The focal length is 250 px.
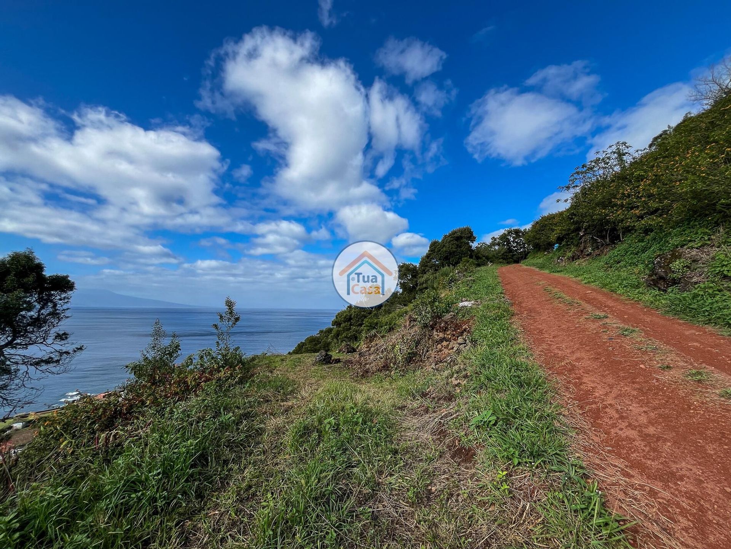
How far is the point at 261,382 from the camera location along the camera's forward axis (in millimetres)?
4711

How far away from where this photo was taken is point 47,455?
262 centimetres

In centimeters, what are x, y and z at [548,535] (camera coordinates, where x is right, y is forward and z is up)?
(121, 164, -172)

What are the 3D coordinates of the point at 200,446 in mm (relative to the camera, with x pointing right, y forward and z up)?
(-1810, 2711, -1881)

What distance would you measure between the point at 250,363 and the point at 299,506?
174 inches

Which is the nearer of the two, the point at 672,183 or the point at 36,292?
the point at 672,183

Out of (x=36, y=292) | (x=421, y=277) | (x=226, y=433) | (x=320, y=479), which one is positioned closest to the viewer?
(x=320, y=479)

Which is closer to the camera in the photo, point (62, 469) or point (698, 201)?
point (62, 469)

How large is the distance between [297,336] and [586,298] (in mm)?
28114

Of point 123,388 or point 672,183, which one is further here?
point 672,183

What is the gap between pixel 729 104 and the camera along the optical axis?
25.0 feet

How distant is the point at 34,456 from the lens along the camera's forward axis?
104 inches

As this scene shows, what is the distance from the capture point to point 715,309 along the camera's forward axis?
14.1 feet

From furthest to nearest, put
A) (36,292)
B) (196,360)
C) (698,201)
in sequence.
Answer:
(36,292) > (698,201) > (196,360)

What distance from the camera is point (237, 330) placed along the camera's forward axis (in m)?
31.0

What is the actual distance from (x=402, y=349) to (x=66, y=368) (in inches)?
673

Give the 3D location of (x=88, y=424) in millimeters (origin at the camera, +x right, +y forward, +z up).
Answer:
(-3388, 3023, -1837)

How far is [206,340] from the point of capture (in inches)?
931

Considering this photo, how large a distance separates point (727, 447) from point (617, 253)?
36.1ft

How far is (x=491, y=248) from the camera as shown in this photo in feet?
108

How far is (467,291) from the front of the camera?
31.2 feet

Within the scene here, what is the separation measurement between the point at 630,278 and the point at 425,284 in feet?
38.8

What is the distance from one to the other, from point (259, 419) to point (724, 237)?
33.1ft
